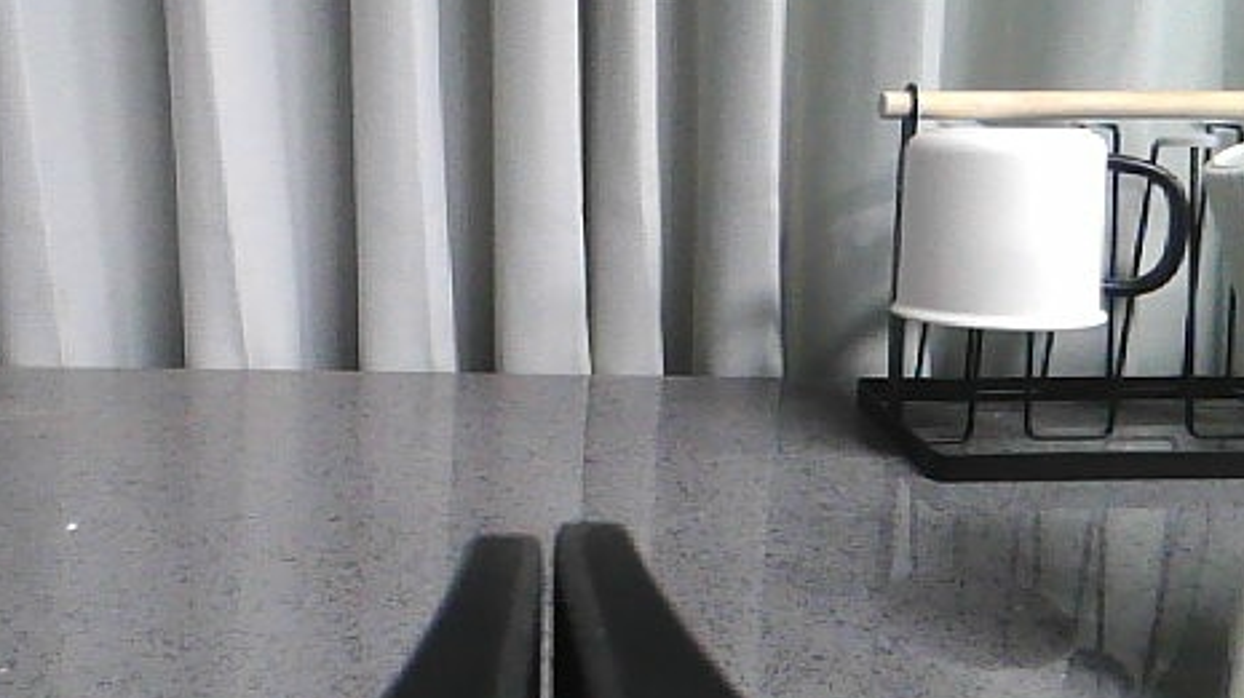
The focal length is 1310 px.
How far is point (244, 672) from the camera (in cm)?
42.7
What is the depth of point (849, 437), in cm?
68.1
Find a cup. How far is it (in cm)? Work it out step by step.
Pixel: (1007, 204)
Opposite edges: (903, 219), (1186, 239)
Size in pixels = sqrt((1186 - 903)^2 + (239 - 219)^2) = 284 px
True size: about 12.8 cm
Distance from the camera = focal length * true size / size in pixels = 1310 * 12.8 / 284 = 59.0 cm
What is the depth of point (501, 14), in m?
0.766
